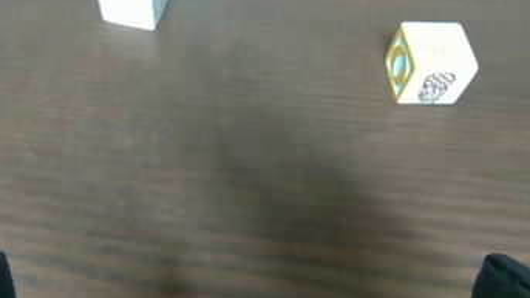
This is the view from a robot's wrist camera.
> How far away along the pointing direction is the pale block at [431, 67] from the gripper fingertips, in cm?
Roughly 14.3 cm.
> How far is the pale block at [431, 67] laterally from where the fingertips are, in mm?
Maybe 89 mm to the right.
